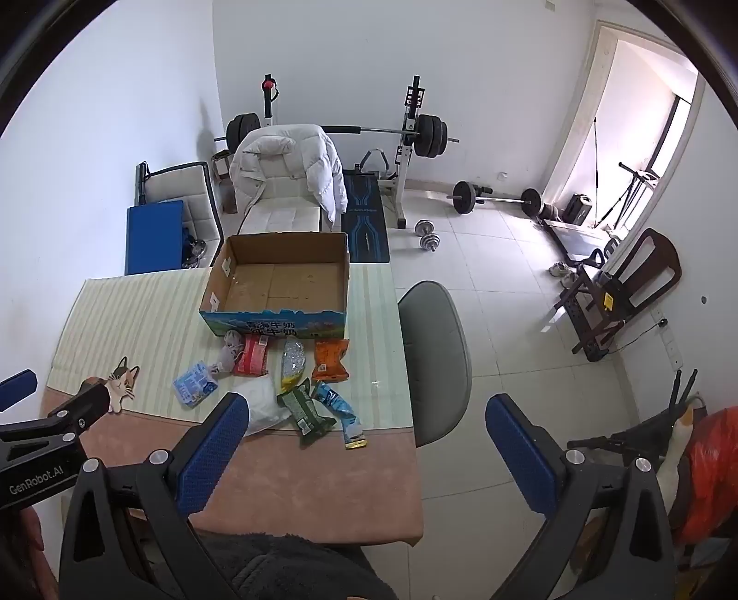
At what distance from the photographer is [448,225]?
2036 millimetres

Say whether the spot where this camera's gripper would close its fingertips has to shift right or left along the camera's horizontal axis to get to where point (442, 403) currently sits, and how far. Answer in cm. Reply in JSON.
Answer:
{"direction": "right", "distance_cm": 14.2}

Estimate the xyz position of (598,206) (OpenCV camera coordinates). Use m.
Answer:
(2.630, -1.210, 2.249)

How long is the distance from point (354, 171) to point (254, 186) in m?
0.95

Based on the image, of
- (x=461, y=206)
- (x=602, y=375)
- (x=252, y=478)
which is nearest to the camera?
(x=252, y=478)

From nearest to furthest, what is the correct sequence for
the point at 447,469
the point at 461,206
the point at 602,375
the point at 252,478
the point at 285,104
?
the point at 252,478 → the point at 447,469 → the point at 602,375 → the point at 285,104 → the point at 461,206

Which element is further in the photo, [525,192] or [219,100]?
[525,192]

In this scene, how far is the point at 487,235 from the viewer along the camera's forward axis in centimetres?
202.8

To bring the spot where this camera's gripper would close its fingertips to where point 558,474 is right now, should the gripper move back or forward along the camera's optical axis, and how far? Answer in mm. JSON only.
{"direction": "back", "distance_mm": 67}

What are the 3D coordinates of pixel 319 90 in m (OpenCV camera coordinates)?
(-0.331, -1.568, 1.528)

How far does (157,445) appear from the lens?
45.1 centimetres

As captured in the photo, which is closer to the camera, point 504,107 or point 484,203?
point 504,107

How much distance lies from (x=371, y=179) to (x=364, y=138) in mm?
339

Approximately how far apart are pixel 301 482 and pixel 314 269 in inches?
20.55

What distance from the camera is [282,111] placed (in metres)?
1.64

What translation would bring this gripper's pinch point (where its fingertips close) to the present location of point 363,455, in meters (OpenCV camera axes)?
(-0.007, 0.237, 0.373)

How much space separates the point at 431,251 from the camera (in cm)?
184.2

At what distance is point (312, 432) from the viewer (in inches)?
19.48

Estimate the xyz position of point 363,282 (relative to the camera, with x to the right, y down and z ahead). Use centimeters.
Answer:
(-1.0, -8.2, 74.7)

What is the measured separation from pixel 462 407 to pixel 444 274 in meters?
1.37

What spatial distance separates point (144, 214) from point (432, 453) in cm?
166.8

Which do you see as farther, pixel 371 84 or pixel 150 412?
pixel 371 84

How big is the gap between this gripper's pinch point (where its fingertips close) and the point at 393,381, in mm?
483

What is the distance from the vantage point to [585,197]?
2136mm

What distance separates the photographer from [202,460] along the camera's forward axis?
2.95 inches

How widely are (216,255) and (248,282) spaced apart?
64.4 cm

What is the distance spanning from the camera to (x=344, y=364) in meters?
0.61
